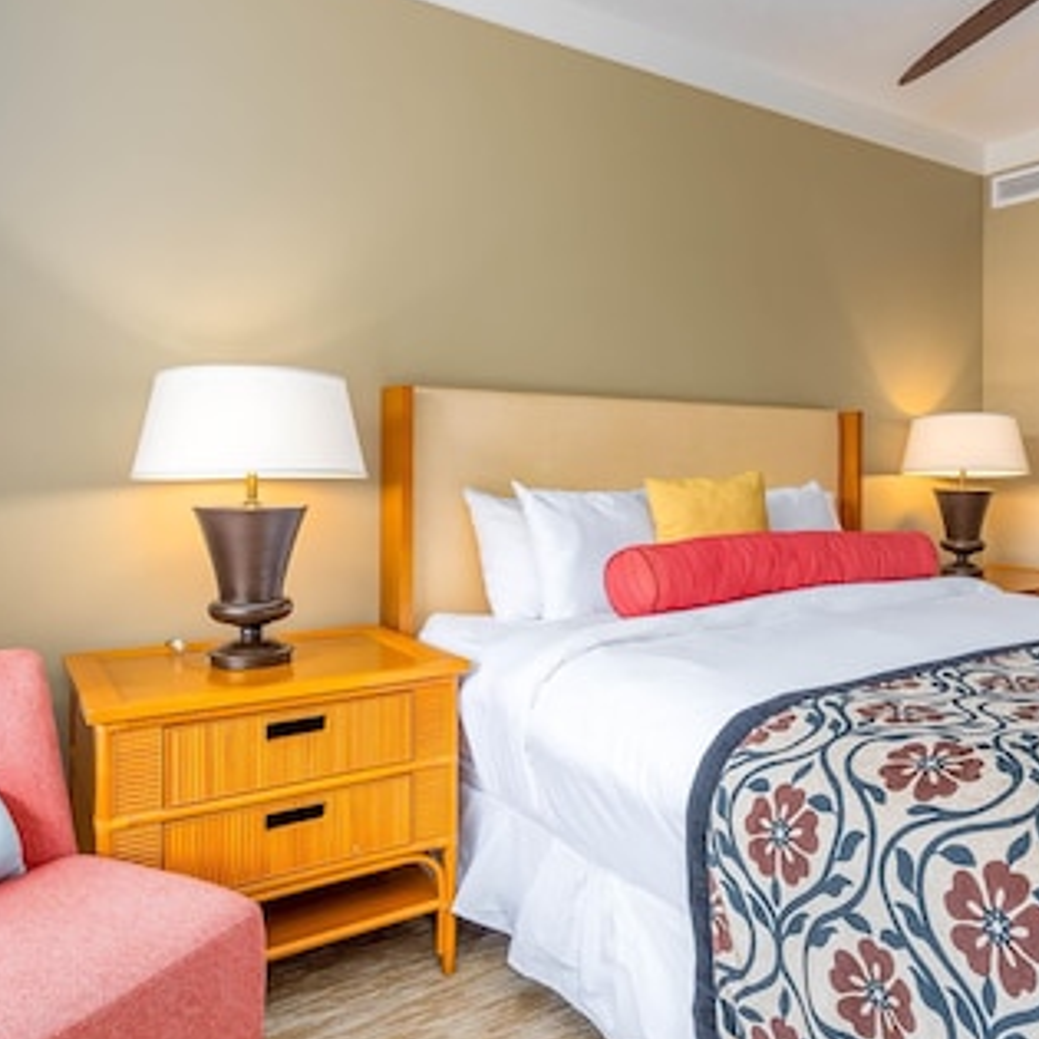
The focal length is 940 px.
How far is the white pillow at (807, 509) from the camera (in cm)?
325.8
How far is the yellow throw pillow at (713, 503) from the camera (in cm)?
288.1
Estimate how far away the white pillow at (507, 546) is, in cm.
269.5
